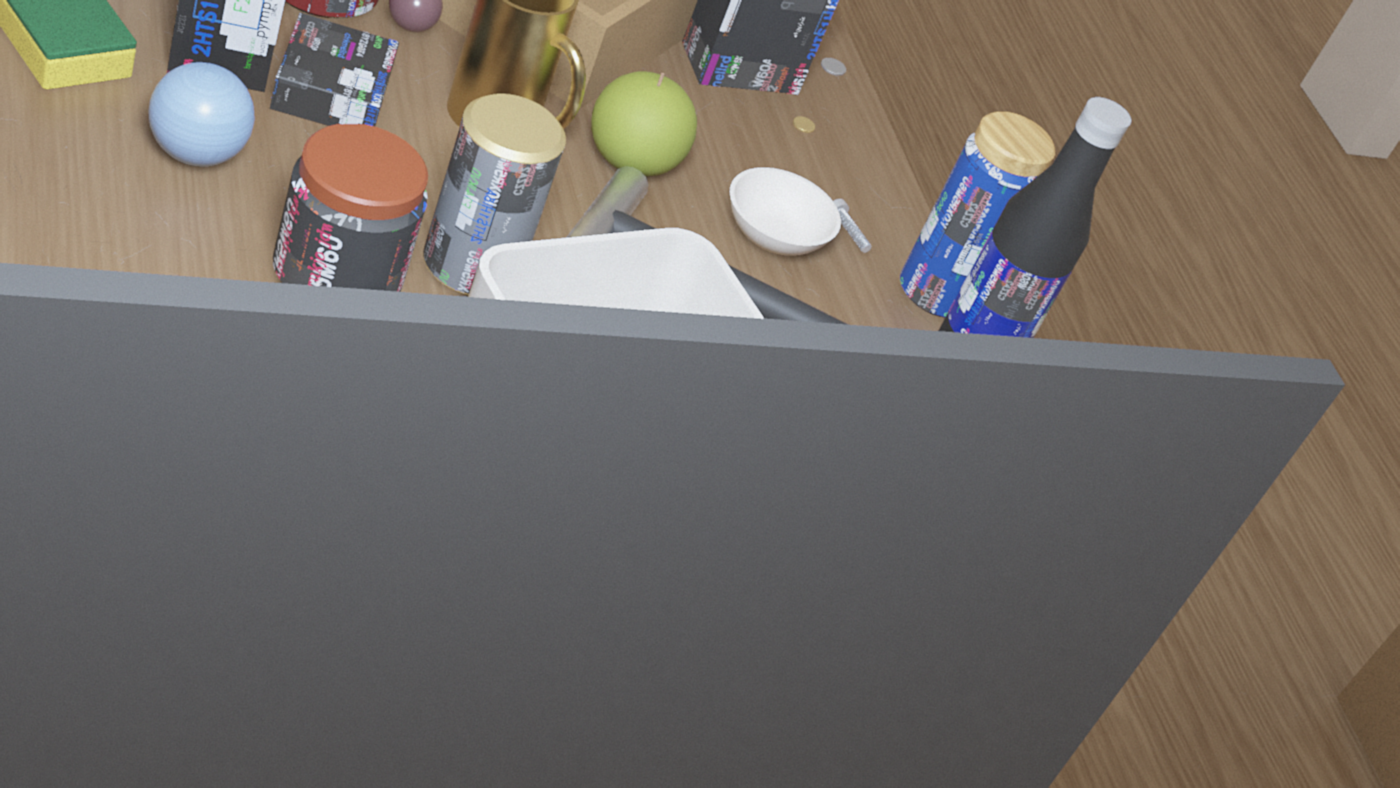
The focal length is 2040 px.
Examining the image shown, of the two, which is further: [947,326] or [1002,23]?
[1002,23]

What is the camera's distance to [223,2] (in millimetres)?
1360

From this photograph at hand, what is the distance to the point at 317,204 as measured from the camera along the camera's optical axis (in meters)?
1.228

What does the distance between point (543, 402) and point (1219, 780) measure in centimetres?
177.0

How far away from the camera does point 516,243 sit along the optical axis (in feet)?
4.148

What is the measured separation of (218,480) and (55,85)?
1.570 ft

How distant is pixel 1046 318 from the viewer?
3.119 meters

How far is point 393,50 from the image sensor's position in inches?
56.95

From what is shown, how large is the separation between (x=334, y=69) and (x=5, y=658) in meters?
0.525

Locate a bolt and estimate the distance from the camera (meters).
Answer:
[851,225], 1.503 meters

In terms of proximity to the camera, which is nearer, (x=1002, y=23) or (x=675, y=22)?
(x=675, y=22)

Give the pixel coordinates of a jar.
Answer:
(352, 210)

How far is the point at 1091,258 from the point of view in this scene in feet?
10.743

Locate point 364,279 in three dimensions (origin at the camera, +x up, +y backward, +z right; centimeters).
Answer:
(7.1, -125.8, -20.7)

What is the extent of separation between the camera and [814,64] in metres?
1.665

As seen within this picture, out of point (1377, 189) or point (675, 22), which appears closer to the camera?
point (675, 22)

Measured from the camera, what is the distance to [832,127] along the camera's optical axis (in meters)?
1.608

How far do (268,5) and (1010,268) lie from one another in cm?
52.5

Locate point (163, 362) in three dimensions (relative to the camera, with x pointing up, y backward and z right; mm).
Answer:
(14, -917, -241)
